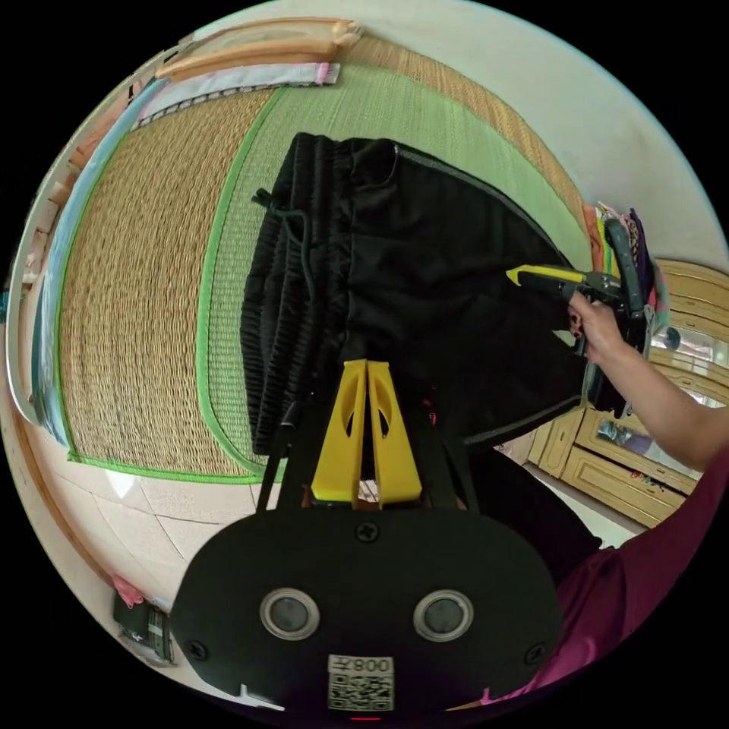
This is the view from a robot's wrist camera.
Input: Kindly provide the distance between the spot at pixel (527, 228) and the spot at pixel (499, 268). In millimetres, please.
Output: It's about 235 millimetres.
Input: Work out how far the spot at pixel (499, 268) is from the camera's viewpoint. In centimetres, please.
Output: Around 39.7 centimetres.
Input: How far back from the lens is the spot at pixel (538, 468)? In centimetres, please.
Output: 200.1 centimetres, roughly.
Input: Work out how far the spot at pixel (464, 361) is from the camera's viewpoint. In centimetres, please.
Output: Estimated at 39.0 centimetres.
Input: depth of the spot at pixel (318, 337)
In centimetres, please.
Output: 26.5 centimetres from the camera.
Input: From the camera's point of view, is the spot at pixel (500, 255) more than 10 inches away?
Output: yes
